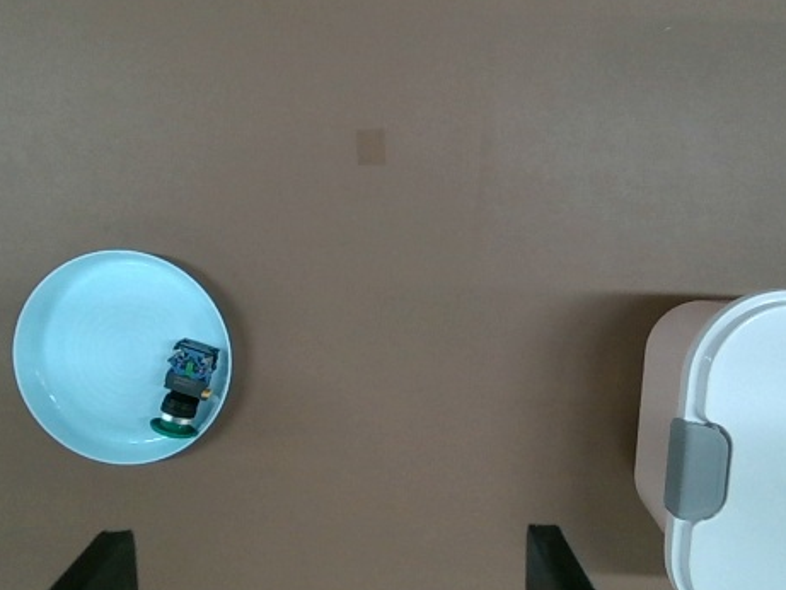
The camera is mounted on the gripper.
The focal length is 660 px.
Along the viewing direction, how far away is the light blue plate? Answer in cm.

Around 57.1 cm.

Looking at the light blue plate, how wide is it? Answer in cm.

Looks like 18.3 cm.

